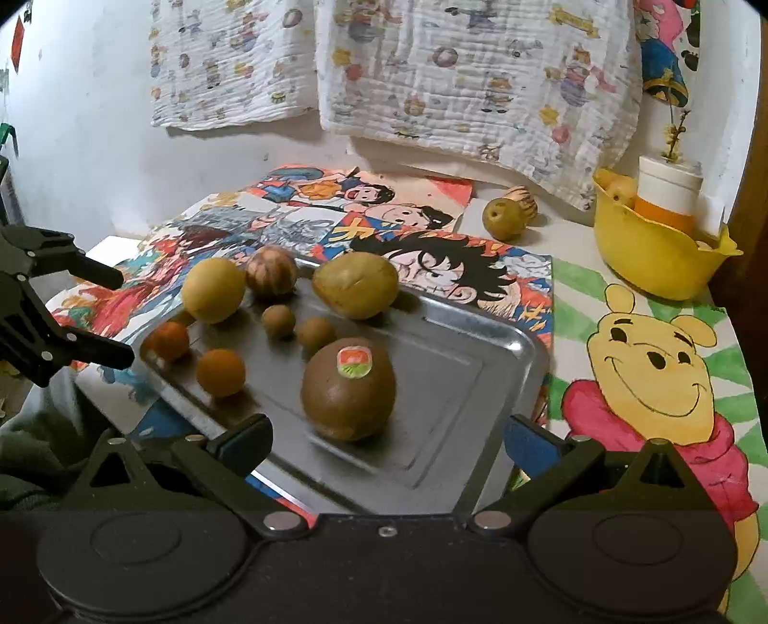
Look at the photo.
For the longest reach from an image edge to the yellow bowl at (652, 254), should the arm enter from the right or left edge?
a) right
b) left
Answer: b)
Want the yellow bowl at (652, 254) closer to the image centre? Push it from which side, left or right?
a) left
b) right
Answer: b)
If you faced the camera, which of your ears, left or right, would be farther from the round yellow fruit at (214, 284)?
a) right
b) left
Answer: b)
